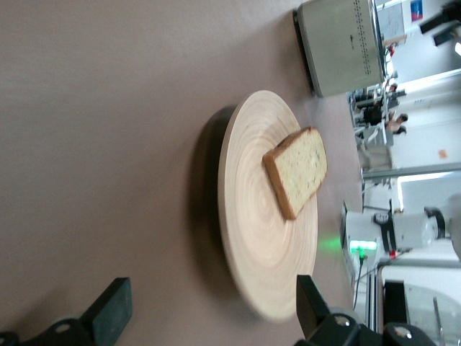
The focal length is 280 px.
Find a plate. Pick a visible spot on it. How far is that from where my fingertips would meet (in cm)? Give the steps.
Where the fingertips would meet: pixel (215, 281), depth ≈ 16.4 cm
Plate: pixel (269, 249), depth ≈ 39.0 cm
Forward = object depth - fingertip depth = 39.0 - 16.4 = 22.6 cm
Right of the fingertips ≈ 6.2 cm
Down from the fingertips ≈ 4.0 cm
Total distance = √(forward² + right² + down²) = √(22.6² + 6.2² + 4.0²) = 23.8 cm
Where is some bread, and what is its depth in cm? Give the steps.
Location: (295, 163)
Edge pixels: (287, 137), (309, 197)
Apparent span = √((309 - 287)² + (197 - 137)²) = 64 px
True span ≈ 10.6 cm
Distance = focal length × true span / apparent span = 280 × 10.6 / 64 = 46.4 cm
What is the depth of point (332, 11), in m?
0.658
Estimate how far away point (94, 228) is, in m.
0.194
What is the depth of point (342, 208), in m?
0.966
